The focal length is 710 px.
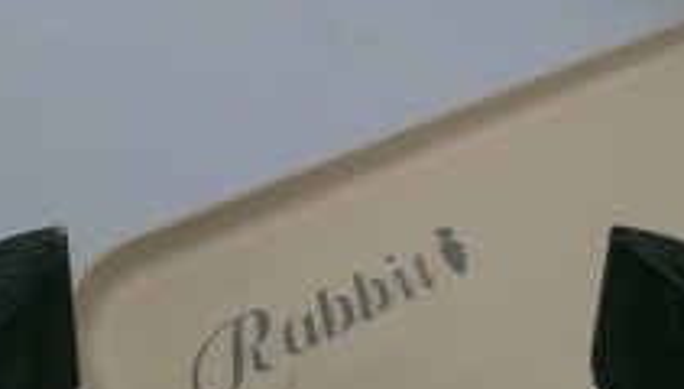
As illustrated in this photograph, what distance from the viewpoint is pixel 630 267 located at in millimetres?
93

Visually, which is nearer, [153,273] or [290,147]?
[153,273]

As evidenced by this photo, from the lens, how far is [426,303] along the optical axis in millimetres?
222

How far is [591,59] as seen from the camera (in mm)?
310

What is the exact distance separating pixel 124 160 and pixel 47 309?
0.182 m

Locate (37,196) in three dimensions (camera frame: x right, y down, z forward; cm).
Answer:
(-11.0, 0.0, 24.2)

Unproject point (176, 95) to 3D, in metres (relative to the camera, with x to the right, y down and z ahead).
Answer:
(-0.069, -0.041, 0.290)

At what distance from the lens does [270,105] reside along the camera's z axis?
11.41 inches

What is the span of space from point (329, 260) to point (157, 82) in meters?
0.121

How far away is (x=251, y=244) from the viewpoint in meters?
0.233

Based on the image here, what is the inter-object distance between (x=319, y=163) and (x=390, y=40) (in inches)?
4.11

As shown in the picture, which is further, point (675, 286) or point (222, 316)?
point (222, 316)

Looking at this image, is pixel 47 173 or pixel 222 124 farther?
pixel 222 124

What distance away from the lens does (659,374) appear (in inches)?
3.46

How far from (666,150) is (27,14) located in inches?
11.28

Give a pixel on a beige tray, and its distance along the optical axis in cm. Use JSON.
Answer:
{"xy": [549, 374], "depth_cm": 20.8}

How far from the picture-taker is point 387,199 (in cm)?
25.3

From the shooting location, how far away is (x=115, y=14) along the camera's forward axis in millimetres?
333
